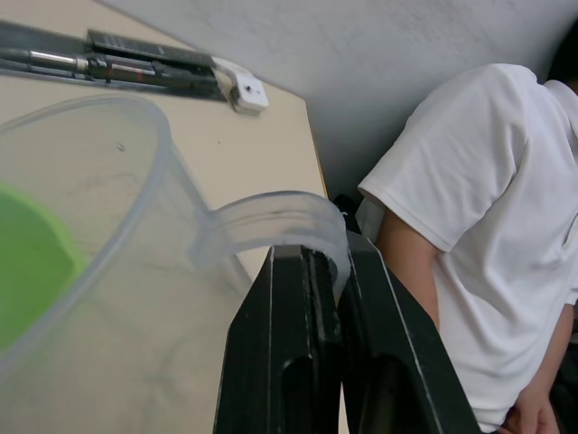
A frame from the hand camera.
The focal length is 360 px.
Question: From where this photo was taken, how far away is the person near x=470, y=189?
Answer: About 496 millimeters.

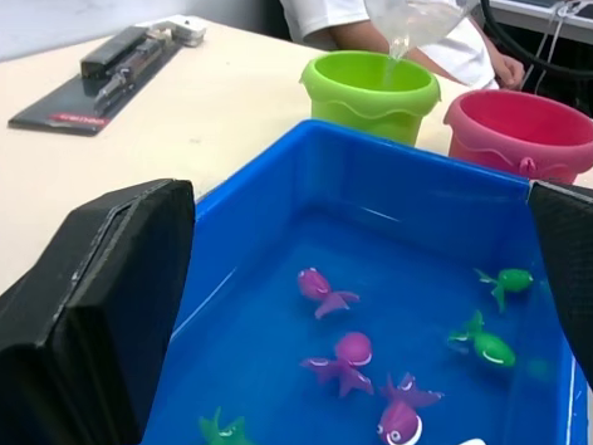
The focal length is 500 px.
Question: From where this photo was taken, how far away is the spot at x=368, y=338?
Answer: About 268 millimeters.

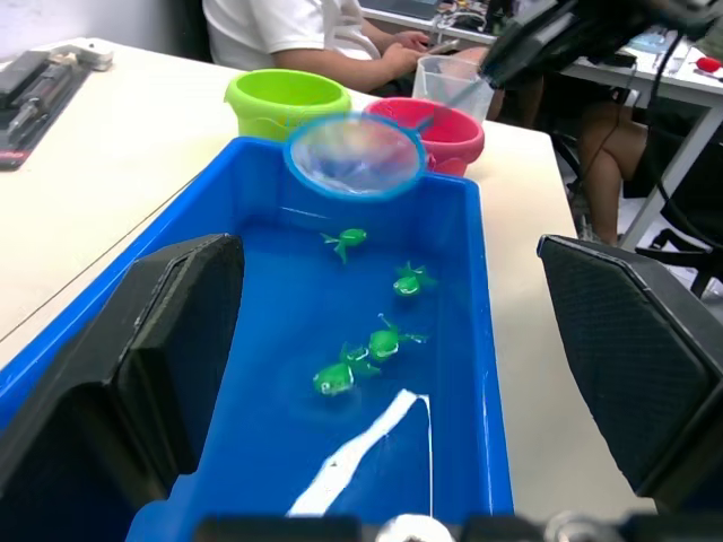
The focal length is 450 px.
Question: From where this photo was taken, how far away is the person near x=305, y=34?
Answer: About 832 millimeters.

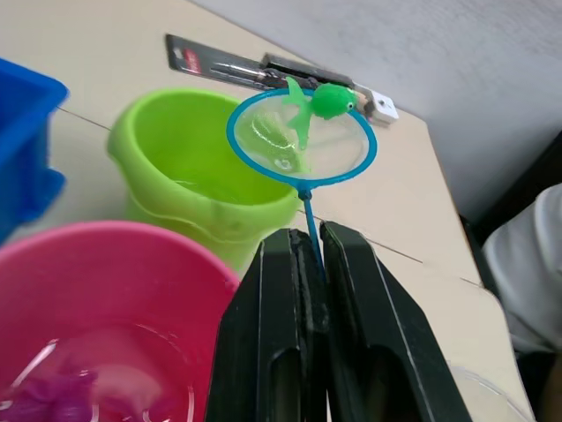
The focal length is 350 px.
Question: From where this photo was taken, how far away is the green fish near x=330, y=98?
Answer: About 194 millimeters.

